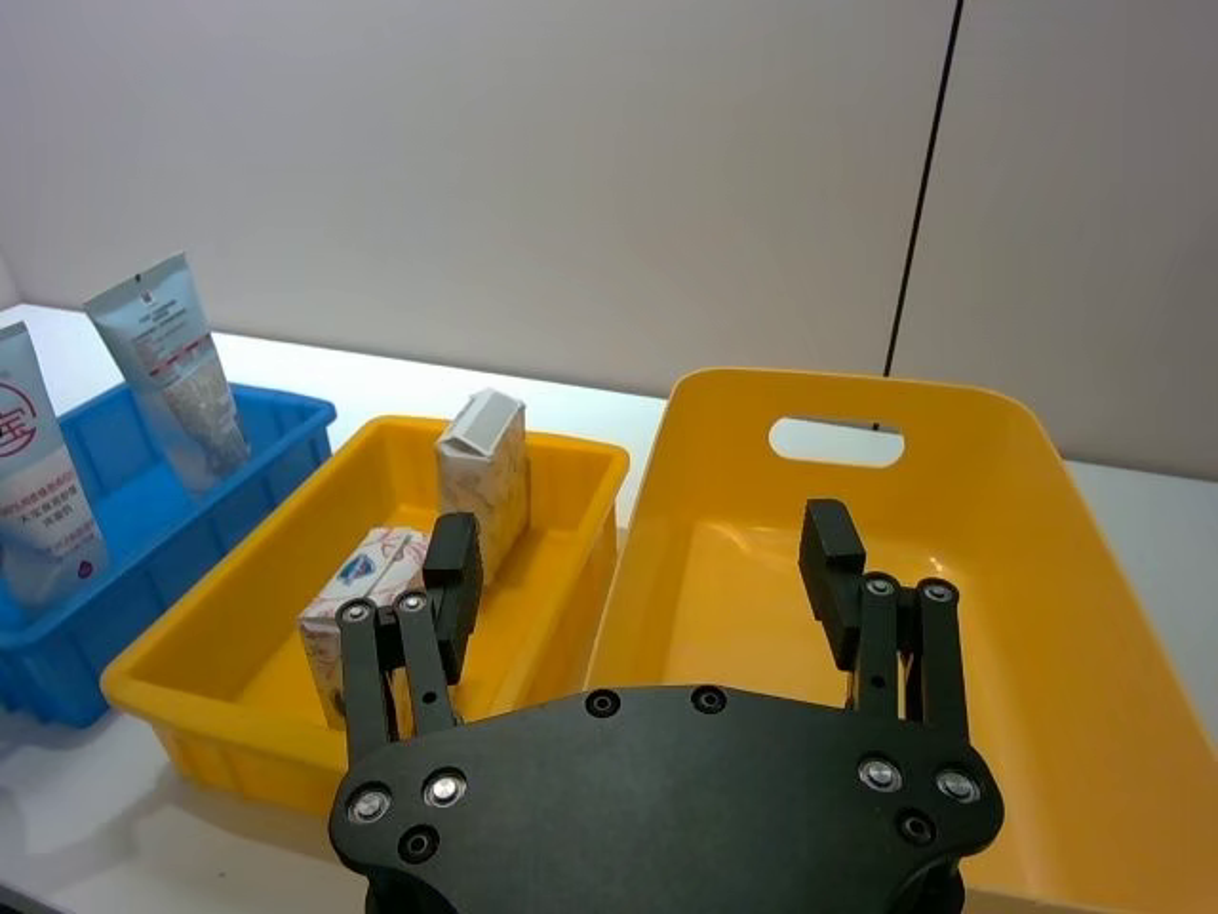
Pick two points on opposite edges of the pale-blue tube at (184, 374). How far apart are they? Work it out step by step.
Physical span ≈ 5.4 cm
Edges: (137, 400), (218, 357)
Span in the image = √((218 − 137)² + (400 − 357)²) = 92 px
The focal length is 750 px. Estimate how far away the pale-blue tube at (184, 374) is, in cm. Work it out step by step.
Depth = focal length × physical span / span in the image = 750 × 5.4 / 92 = 44.0 cm
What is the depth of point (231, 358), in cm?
74.0
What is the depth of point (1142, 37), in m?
0.44
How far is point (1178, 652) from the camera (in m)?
0.43
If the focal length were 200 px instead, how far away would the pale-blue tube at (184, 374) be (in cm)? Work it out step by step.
Depth = focal length × physical span / span in the image = 200 × 5.4 / 92 = 11.7 cm
